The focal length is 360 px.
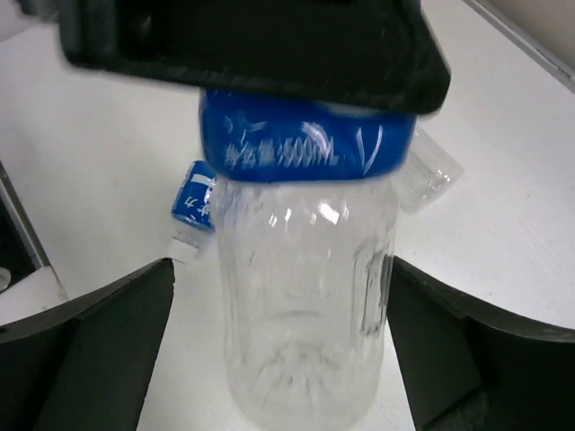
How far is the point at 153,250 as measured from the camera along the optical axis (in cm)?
43.4

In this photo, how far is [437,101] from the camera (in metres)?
0.092

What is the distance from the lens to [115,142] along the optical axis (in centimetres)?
48.3

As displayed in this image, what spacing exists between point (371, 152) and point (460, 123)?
0.446m

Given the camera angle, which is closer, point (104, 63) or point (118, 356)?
point (104, 63)

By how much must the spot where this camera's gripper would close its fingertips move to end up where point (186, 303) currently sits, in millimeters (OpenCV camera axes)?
(-115, 80, 264)

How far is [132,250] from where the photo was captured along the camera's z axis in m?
0.435

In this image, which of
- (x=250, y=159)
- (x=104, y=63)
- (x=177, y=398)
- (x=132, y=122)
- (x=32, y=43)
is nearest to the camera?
(x=104, y=63)

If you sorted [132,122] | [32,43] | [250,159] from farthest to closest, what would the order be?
[32,43] > [132,122] > [250,159]

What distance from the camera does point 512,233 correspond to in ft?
1.392

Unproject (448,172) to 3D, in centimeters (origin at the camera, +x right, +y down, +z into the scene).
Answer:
(20.4, -5.8, 45.2)

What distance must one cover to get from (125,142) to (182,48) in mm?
456

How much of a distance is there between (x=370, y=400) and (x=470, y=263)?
19.4 cm

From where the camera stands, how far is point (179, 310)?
41.0 cm

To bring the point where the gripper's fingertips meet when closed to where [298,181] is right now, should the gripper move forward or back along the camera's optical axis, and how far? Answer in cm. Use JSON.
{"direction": "back", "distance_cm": 5.1}

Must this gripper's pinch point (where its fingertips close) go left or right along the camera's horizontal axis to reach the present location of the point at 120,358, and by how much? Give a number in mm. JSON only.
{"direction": "left", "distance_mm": 44}

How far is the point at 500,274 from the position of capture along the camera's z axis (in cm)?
41.0

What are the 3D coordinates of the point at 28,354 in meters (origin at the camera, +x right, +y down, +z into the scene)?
(-0.050, 0.026, 0.067)

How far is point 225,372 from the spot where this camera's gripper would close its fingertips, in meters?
0.289

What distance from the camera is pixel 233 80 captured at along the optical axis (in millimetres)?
79

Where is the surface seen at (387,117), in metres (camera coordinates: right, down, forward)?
(0.026, -0.027, 0.094)

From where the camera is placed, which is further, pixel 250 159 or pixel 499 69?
pixel 499 69

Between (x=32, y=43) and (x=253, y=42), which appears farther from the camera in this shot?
(x=32, y=43)

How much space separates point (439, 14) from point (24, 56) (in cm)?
63.6

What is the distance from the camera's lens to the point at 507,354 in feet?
0.203

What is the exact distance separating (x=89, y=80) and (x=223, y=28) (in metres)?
0.545

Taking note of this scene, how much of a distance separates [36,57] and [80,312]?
617 millimetres
